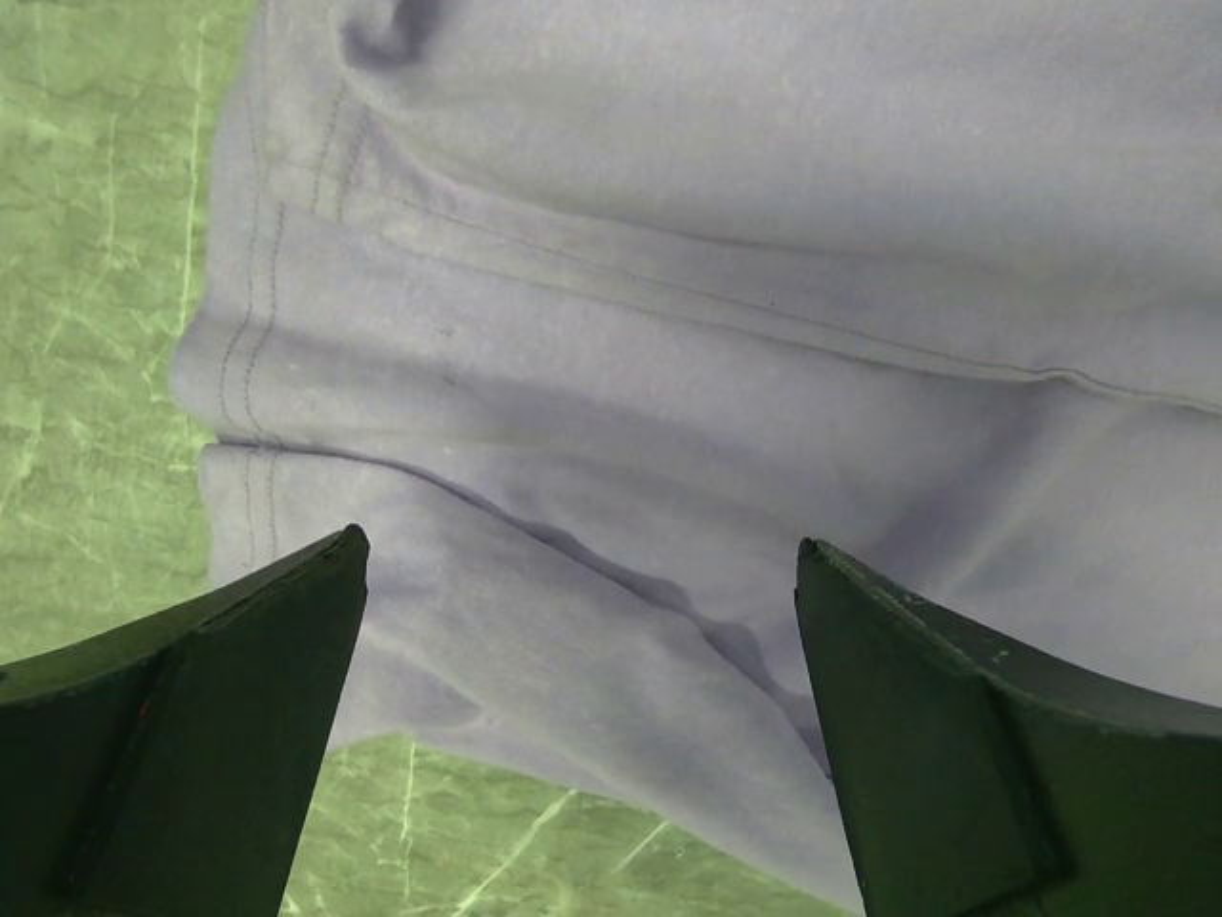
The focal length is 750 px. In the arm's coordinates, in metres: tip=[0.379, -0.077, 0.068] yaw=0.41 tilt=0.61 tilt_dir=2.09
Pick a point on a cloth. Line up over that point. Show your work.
Cloth: pixel (604, 300)
Going straight down, the gripper lands at: (604, 473)
Error right in the image ≈ -0.001 m
Error up in the image ≈ 0.046 m
Image right, in the arm's axes = (cos(yaw), sin(yaw)) = (cos(0.41), sin(0.41)) = (0.917, 0.399)
Image up, in the arm's axes = (-sin(yaw), cos(yaw)) = (-0.399, 0.917)
Move = error right × image right + error up × image up = -0.001 × (0.917, 0.399) + 0.046 × (-0.399, 0.917) = (-0.019, 0.042) m
Goal = tip + move = (0.379, -0.077) + (-0.019, 0.042) = (0.360, -0.035) m
Distance to move = √((-0.019)² + 0.042²) = 0.046 m
Lined up already (within 0.02 m)? 0.046 ≥ 0.02, so no
